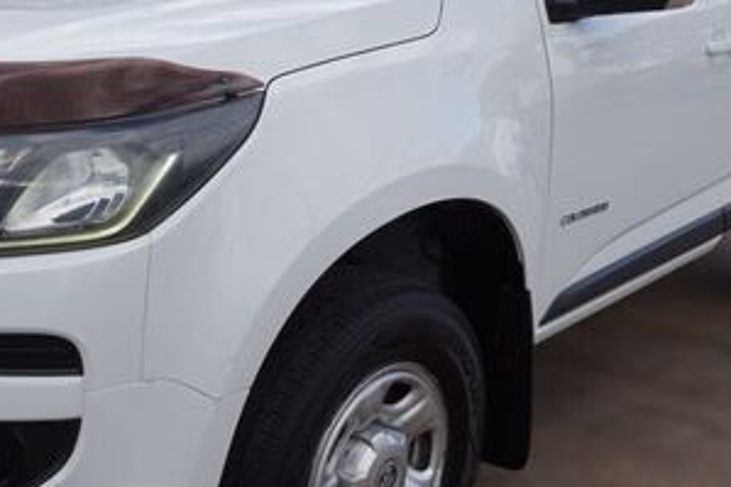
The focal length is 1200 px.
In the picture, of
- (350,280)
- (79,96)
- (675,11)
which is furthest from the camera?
(675,11)

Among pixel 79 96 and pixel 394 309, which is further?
pixel 394 309

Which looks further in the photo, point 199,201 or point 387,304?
point 387,304

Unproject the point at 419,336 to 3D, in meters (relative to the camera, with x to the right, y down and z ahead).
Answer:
(0.11, 0.19, 2.45)

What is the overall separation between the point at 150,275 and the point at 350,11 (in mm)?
732

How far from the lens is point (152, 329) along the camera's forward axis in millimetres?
1909

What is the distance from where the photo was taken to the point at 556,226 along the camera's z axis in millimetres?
2939

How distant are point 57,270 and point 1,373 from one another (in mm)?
196

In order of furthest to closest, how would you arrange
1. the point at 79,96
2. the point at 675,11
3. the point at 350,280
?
the point at 675,11, the point at 350,280, the point at 79,96

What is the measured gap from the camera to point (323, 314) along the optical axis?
7.38 feet

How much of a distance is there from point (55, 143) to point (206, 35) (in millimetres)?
375

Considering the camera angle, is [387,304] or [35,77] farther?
[387,304]

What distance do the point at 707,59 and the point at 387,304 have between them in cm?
166

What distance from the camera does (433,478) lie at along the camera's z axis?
2.68 metres

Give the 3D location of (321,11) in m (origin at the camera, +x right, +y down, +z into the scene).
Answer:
(-0.09, -0.45, 2.30)

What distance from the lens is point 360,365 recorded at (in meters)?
2.29

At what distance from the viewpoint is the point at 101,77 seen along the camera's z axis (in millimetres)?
1908

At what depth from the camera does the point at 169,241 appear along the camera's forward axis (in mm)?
1891

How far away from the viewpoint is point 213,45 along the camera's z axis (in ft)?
6.76

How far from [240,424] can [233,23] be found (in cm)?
73

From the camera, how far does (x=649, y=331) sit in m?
4.81

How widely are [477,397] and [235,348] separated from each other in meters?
0.85

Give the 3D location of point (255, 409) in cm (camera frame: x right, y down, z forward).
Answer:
(-20, 29, 213)
